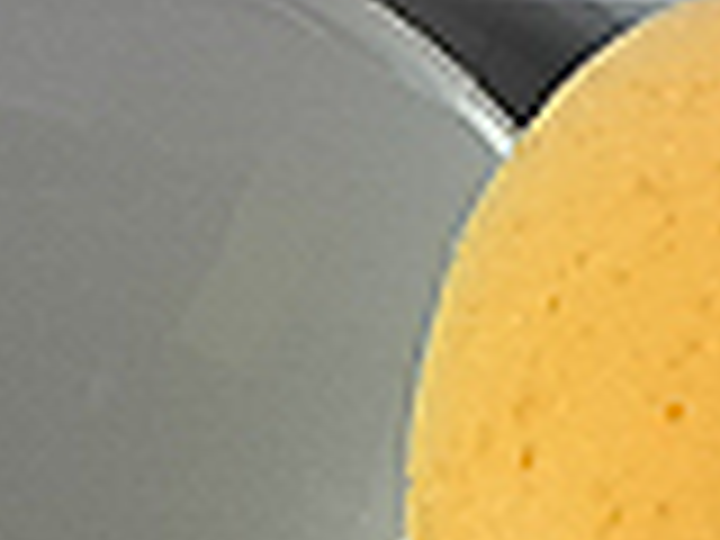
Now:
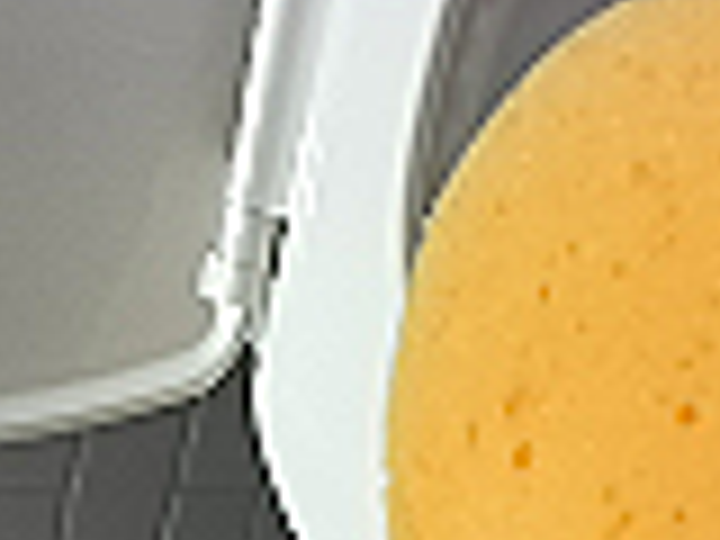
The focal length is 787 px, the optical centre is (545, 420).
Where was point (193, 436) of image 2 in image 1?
out of view
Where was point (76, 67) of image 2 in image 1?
[357, 416]
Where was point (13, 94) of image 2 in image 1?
[319, 429]
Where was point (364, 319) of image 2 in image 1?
out of view
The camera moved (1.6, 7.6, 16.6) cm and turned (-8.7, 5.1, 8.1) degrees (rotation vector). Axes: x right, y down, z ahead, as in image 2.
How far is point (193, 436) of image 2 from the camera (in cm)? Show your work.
In image 1: out of view, so can't triangulate
Depth ≈ 67.6 cm
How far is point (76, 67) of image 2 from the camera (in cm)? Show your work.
In image 1: (357, 416)
Lens distortion: small
Without the rotation = (357, 416) rotated by (8.7, -5.1, -8.1) degrees = (272, 327)
Disparity in y = 327 - 67 = 260 px
Pixels from centre = 327 - 420 = -93 px
Depth = (focal length × move down - pixels from centre × move ahead) / disparity = (787 × 7.6 - (-93) × 16.6) / 260 = (5981.2 - (-1543.8)) / 260 = 7525 / 260 = 28.9 cm
